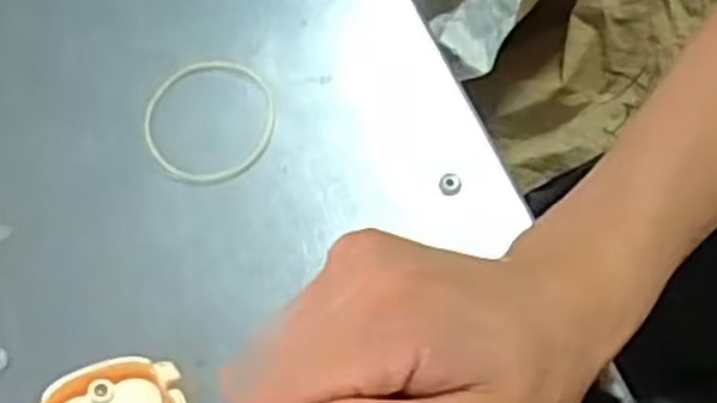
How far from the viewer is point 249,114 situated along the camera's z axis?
1.255 feet

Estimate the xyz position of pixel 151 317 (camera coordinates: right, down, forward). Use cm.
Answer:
(-8.1, 4.6, 35.6)

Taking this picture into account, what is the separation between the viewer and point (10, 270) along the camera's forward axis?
0.37m

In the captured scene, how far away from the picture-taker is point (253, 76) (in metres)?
0.39

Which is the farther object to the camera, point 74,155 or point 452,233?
point 74,155

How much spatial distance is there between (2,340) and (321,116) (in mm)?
155

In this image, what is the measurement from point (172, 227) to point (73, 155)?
5.7 cm

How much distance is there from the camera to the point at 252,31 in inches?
15.71

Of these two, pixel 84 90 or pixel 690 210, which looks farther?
pixel 84 90

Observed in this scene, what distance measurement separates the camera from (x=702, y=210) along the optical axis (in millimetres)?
315

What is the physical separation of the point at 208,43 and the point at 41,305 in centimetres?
13.0

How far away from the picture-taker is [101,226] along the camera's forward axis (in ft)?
1.23

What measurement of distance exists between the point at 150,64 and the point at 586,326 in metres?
0.23

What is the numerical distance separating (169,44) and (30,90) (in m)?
0.06

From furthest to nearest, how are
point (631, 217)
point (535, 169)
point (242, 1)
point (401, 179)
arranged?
point (535, 169)
point (242, 1)
point (401, 179)
point (631, 217)

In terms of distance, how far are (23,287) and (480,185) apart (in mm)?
188

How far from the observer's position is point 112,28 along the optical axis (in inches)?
16.05

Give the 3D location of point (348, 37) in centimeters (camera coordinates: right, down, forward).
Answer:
(-0.4, -7.1, 39.3)

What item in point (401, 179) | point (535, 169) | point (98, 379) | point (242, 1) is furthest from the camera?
point (535, 169)

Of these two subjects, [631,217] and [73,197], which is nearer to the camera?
[631,217]

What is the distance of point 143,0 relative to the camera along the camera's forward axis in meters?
0.41

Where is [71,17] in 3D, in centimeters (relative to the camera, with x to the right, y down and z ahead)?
(-12.7, -8.2, 41.2)

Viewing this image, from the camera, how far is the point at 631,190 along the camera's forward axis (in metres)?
0.30
